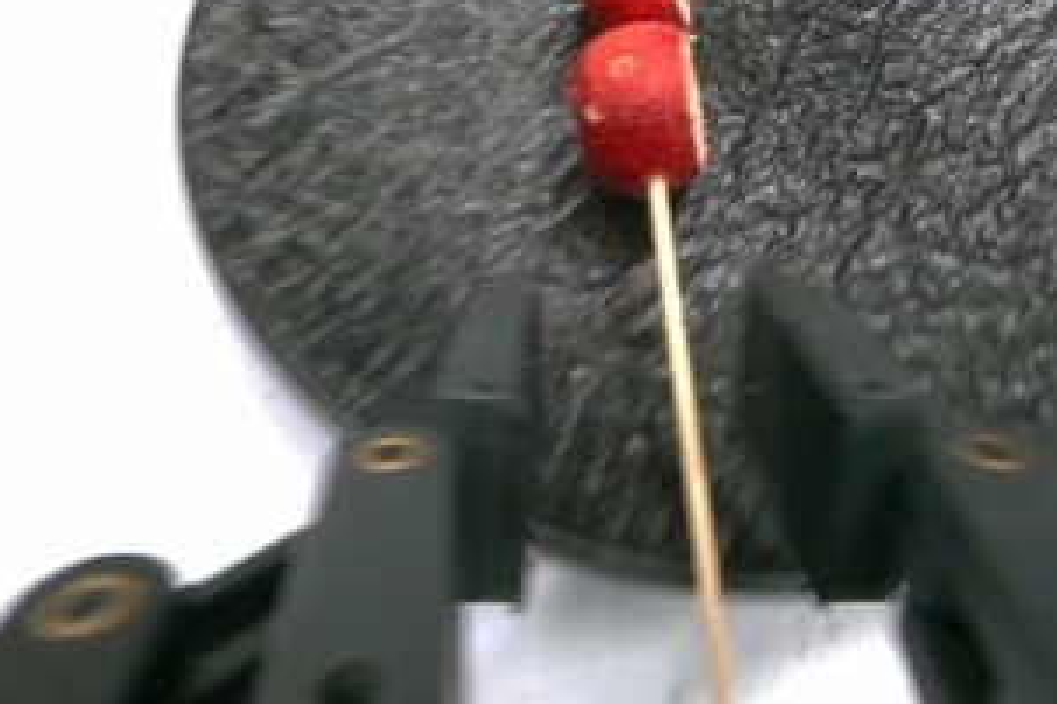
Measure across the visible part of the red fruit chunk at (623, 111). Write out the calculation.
Real span ~ 2.0 cm
Edges: (579, 119), (697, 98)
Span in the image = sqrt((697 - 579)**2 + (119 - 98)**2) = 120 px
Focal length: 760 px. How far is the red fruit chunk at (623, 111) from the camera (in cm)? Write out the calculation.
Distance = focal length * real span / span in the image = 760 * 2.0 / 120 = 12.7 cm
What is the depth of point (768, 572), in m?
0.10
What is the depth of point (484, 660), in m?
0.12
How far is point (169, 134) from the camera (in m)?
0.16
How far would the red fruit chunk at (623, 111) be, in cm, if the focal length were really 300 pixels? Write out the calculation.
Distance = focal length * real span / span in the image = 300 * 2.0 / 120 = 5.0 cm
